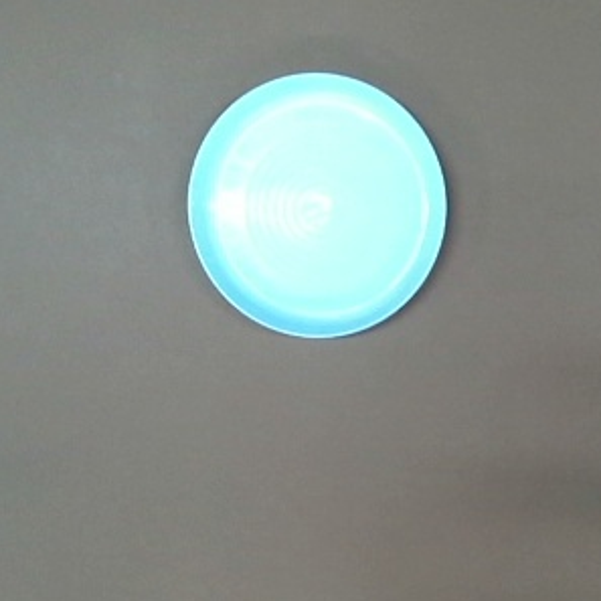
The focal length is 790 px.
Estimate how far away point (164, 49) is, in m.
0.562
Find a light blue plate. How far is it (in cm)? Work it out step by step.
Pixel: (316, 185)
Opposite edges: (317, 73), (317, 336)
Size in the image = 336 - 73 = 263 px
Physical size: about 18.6 cm
Depth = focal length * physical size / size in the image = 790 * 18.6 / 263 = 55.9 cm
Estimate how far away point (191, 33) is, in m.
0.560
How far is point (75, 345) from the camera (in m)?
0.597
